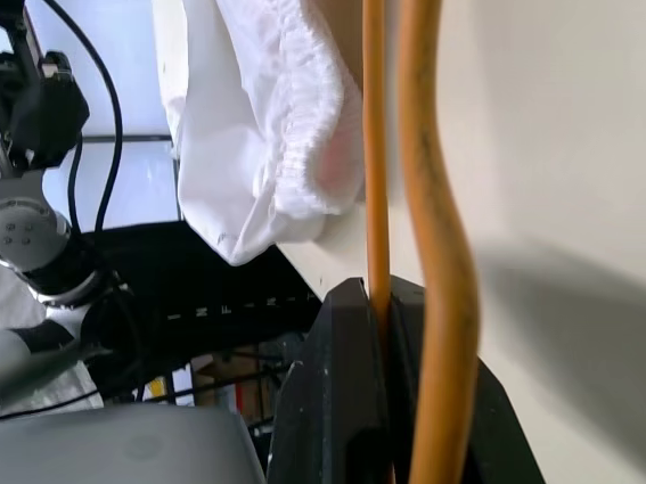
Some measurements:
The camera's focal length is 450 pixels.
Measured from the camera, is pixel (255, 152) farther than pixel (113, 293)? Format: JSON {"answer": false}
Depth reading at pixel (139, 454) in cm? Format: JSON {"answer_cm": 26.0}
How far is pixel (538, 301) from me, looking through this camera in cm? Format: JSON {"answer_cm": 10.5}
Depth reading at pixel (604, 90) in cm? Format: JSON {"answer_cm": 8.7}
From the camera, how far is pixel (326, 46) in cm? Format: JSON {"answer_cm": 14.1}
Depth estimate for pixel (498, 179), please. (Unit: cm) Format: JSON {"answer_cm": 11.1}
